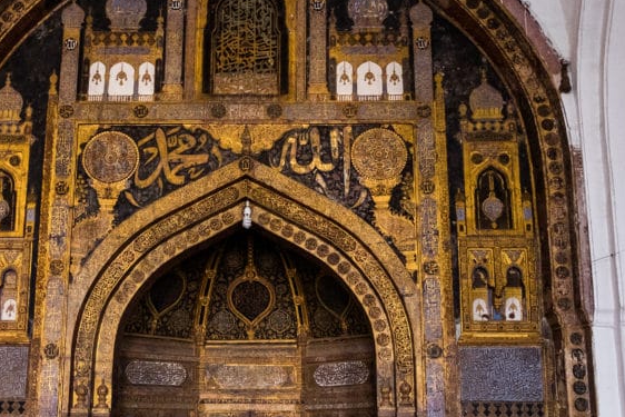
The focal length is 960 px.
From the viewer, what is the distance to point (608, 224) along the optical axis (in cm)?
809

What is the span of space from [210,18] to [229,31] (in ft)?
0.73

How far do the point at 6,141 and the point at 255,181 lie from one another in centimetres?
229

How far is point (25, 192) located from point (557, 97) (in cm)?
479

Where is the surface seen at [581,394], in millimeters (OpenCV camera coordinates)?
(2185, 1516, 7888)

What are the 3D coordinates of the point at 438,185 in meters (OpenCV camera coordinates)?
(1.11, -0.21, 8.54)

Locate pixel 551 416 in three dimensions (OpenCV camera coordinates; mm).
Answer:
(1987, 1738, 8064)

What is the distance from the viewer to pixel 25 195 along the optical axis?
27.7 ft

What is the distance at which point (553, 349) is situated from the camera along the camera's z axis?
8.16 m

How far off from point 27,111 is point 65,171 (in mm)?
704

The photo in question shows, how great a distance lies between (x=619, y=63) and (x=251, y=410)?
4.79 metres

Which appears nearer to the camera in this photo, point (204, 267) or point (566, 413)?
point (566, 413)

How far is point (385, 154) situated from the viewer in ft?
28.2

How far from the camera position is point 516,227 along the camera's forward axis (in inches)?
334

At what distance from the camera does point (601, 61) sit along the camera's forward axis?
8.40 meters

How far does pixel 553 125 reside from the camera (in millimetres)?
8550

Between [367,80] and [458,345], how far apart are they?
255 cm

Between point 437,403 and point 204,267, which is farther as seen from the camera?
point 204,267

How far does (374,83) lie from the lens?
29.1 ft

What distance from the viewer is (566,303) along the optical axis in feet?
26.6
